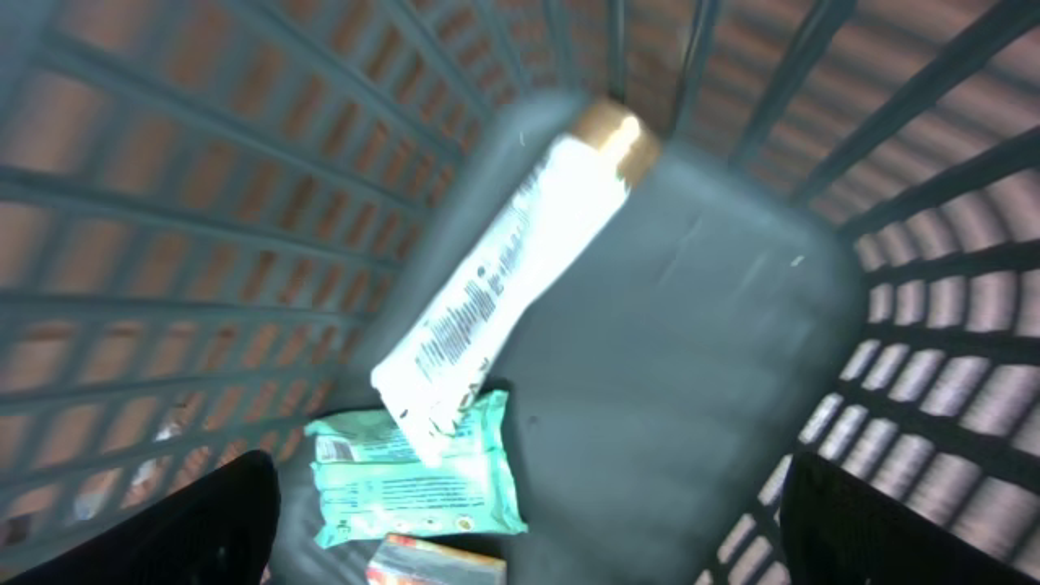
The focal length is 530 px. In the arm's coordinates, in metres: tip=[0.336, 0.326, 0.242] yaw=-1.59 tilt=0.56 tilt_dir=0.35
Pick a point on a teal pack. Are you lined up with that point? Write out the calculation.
Teal pack: at (387, 494)
Spot straight below the gripper: (604, 378)
Offset right in the picture ~ -0.124 m
Offset up in the picture ~ -0.070 m
Picture right, in the arm's axes = (cos(yaw), sin(yaw)) = (cos(-1.59), sin(-1.59)) = (-0.019, -1.000)
Picture up, in the arm's axes = (-sin(yaw), cos(yaw)) = (1.000, -0.019)
Move = offset right * picture right + offset up * picture up = -0.124 * (-0.019, -1.000) + (-0.070) * (1.000, -0.019) = (-0.068, 0.125) m
Goal = tip + move = (0.336, 0.326) + (-0.068, 0.125) = (0.268, 0.451) m
Distance to move = sqrt((-0.068)**2 + 0.125**2) = 0.142 m
Lined up (within 0.02 m)? 0.142 >= 0.02, so no
